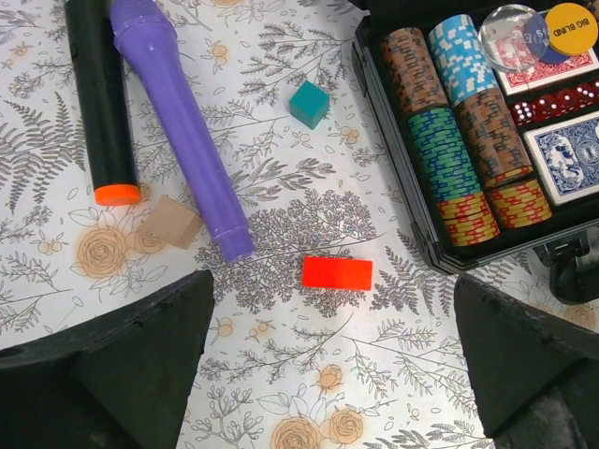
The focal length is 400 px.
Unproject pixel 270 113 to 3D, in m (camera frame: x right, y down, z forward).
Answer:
(-0.025, -0.098, 0.359)

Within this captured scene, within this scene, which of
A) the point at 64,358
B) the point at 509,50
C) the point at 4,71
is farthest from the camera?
the point at 4,71

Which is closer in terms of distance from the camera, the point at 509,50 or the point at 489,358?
the point at 489,358

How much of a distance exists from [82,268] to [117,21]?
0.201 m

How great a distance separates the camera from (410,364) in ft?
1.040

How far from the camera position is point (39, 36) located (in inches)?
15.10

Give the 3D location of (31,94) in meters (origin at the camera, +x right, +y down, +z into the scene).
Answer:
(-0.233, -0.113, 0.373)

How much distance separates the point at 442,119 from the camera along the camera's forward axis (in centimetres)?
30.3

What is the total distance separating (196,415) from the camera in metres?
0.320

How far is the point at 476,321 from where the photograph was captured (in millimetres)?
117

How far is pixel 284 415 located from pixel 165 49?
1.007 feet

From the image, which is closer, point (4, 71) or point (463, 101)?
point (463, 101)

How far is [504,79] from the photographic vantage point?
1.073 ft

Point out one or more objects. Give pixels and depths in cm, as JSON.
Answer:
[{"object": "black orange-tipped marker", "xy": [101, 103], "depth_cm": 33.5}, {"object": "blue card deck", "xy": [585, 152], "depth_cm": 31.2}, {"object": "tan block", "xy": [171, 222], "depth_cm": 31.6}, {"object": "purple cylinder", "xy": [179, 122], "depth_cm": 32.8}, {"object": "red block", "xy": [337, 272], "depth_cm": 31.6}, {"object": "teal cube", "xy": [310, 103], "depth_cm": 33.3}]

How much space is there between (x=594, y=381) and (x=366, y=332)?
268 mm

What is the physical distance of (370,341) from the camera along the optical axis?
0.322 m

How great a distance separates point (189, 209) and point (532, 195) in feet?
0.899

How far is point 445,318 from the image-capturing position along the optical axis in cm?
32.1
